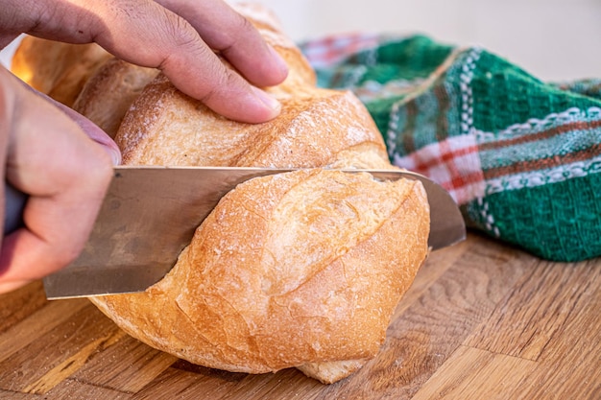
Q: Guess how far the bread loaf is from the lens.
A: About 43.7 cm.
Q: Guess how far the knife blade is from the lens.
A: About 44.4 cm.
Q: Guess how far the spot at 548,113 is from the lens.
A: About 57.0 cm.
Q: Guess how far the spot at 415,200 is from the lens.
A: About 48.2 cm.
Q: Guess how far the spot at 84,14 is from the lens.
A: About 44.7 cm.
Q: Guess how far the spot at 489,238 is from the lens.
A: About 59.9 cm.
